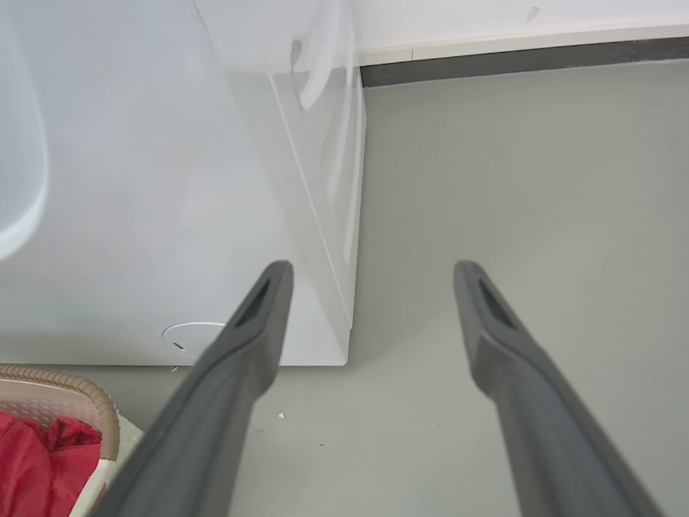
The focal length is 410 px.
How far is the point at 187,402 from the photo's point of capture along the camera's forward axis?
0.237 feet

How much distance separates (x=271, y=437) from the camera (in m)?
0.445

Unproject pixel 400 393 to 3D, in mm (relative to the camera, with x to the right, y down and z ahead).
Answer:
(61, 148, 447)

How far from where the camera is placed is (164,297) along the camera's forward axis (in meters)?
0.340

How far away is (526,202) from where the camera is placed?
57.3cm

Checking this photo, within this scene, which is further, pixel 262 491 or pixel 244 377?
pixel 262 491

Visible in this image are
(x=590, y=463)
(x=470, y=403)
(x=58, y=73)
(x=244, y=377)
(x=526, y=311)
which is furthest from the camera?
(x=526, y=311)

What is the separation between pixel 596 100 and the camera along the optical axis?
675mm

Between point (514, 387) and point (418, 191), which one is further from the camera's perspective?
point (418, 191)

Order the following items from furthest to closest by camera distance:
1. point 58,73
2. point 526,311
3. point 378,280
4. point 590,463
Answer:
point 378,280, point 526,311, point 58,73, point 590,463

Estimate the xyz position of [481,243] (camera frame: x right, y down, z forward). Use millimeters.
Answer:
(185, -21, 545)

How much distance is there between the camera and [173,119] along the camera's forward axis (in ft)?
0.645

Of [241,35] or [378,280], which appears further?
[378,280]

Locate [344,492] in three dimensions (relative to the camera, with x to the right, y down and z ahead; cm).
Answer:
(0.0, 22.8, 40.0)

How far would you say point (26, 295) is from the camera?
1.154 feet

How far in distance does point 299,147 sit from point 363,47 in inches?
22.55

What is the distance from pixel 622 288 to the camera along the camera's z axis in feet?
1.537

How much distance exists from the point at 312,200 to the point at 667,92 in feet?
2.340

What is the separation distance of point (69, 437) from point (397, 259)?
41.8 centimetres

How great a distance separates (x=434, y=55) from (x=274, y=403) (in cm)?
66.0

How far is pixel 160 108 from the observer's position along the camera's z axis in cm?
19.3

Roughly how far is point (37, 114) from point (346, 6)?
0.530m

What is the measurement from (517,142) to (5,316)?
0.699 m
